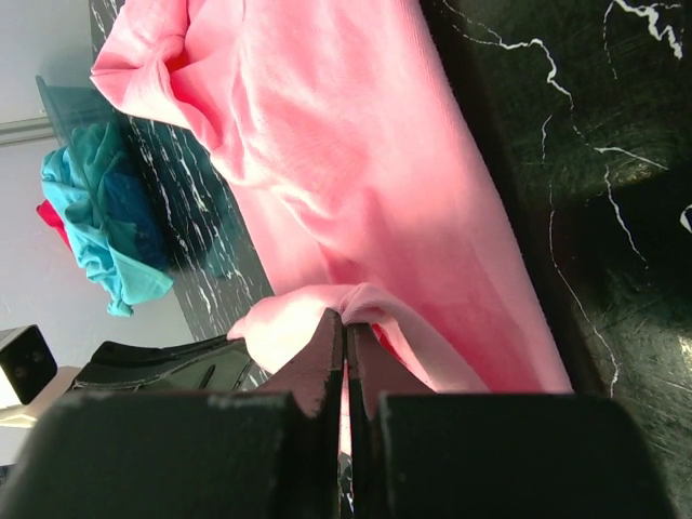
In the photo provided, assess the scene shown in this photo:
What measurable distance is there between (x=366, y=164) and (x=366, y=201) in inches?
0.60

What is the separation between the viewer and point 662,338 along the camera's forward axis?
0.372ft

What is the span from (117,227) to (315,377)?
23.89 inches

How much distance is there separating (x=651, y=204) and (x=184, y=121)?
19.4cm

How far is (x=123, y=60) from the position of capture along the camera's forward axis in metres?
0.245

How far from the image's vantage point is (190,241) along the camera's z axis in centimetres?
53.2

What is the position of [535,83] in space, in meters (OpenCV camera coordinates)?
(0.052, -0.050, 0.117)

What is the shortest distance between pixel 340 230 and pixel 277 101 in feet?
0.195

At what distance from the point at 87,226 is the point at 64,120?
0.176m

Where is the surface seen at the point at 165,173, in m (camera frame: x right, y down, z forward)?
(-0.225, -0.110, 0.513)

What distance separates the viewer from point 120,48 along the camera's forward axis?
24.3 centimetres

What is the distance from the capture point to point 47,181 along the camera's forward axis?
60.5 centimetres

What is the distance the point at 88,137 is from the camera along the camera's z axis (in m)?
0.619

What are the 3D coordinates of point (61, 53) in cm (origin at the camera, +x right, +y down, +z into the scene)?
(-42.0, -30.6, 60.8)

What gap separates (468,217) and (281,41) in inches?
3.86

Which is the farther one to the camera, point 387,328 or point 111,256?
point 111,256

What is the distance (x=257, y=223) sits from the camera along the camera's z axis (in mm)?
302

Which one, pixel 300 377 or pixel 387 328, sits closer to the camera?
pixel 300 377

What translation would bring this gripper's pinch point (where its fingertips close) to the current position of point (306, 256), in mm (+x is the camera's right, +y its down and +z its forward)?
(-25, -24, 110)

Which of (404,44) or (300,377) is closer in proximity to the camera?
(300,377)

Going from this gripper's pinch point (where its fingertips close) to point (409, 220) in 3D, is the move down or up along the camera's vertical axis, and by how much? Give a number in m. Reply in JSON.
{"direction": "up", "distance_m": 0.036}

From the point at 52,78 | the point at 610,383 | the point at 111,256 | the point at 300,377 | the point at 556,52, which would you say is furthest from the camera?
the point at 52,78

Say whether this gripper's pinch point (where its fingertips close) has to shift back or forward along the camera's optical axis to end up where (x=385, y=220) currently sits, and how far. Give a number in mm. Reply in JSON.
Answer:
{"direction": "forward", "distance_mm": 23}

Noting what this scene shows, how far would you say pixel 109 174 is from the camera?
0.606 meters

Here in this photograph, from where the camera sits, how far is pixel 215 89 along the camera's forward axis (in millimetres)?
200

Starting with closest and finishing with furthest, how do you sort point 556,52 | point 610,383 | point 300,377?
point 300,377
point 556,52
point 610,383

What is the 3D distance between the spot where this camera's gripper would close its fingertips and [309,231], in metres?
0.061
